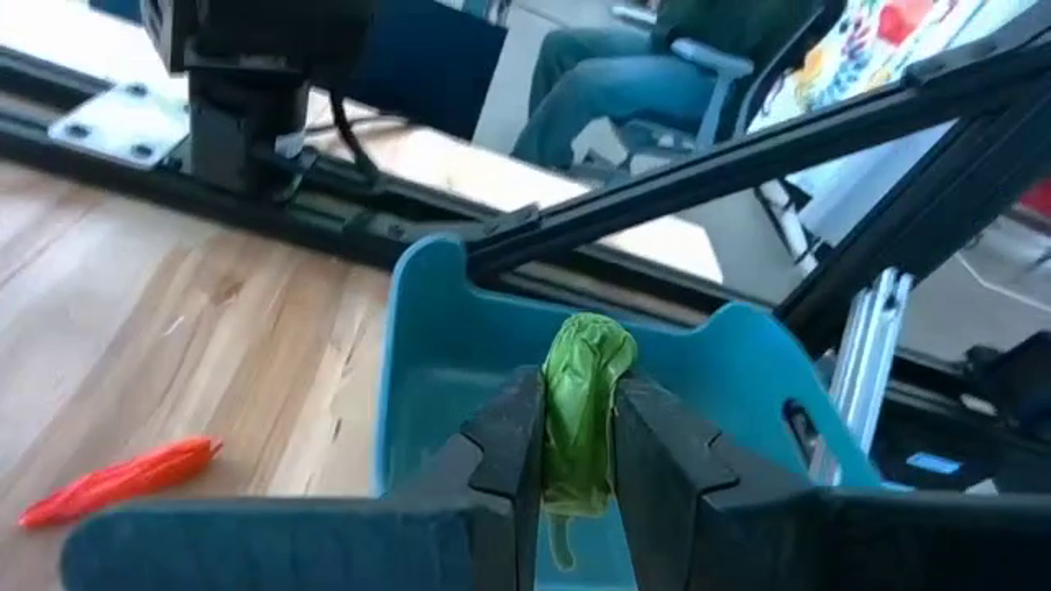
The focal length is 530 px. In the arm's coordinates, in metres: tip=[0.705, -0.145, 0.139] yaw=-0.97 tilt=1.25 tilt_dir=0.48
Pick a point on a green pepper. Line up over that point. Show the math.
Green pepper: pixel (585, 403)
Going straight down, the gripper lands at: (578, 393)
Gap right in the image ≈ -0.003 m
Gap up in the image ≈ -0.011 m
Image right, in the arm's axes = (cos(yaw), sin(yaw)) = (cos(-0.97), sin(-0.97)) = (0.565, -0.825)
Image up, in the arm's axes = (-sin(yaw), cos(yaw)) = (0.825, 0.565)
Move = gap right × image right + gap up × image up = -0.003 × (0.565, -0.825) + (-0.011) × (0.825, 0.565) = (-0.011, -0.004) m
Goal = tip + move = (0.705, -0.145) + (-0.011, -0.004) = (0.694, -0.149) m
Length of the move = √((-0.011)² + (-0.004)²) = 0.012 m
Lined up before moving (within 0.02 m)? 0.012 < 0.02, so yes
